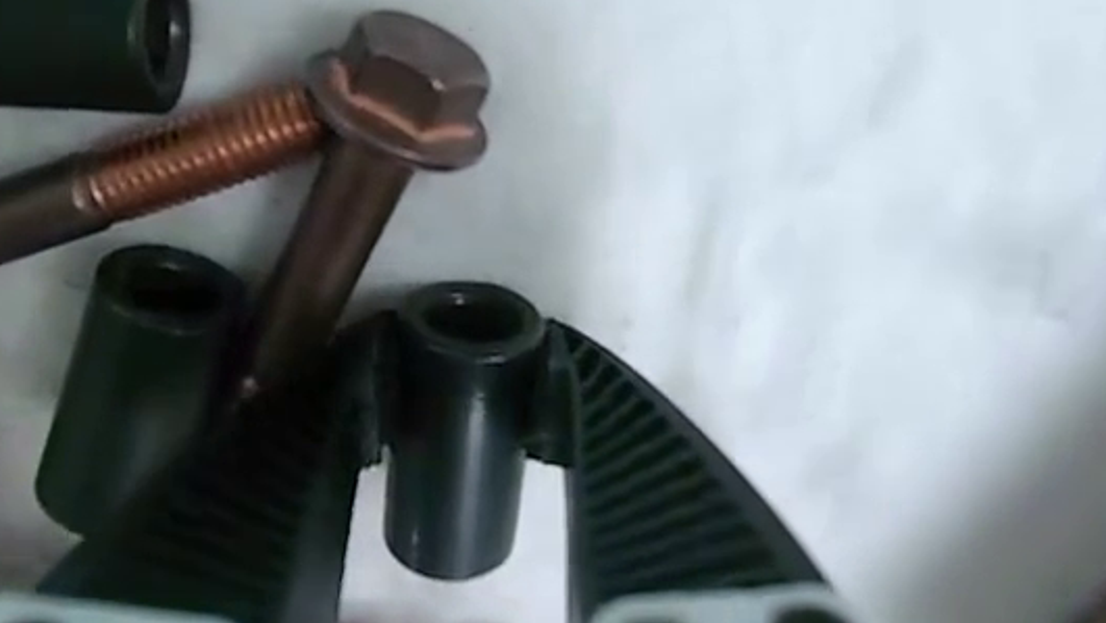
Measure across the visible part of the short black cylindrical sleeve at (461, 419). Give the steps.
Physical span ≈ 4.1 cm
Endpoints: (445, 577), (475, 285)
Span in pixels = √((475 − 445)² + (577 − 285)²) = 294 px
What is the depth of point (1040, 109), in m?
0.108
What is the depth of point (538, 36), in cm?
10.6
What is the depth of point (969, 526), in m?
0.138
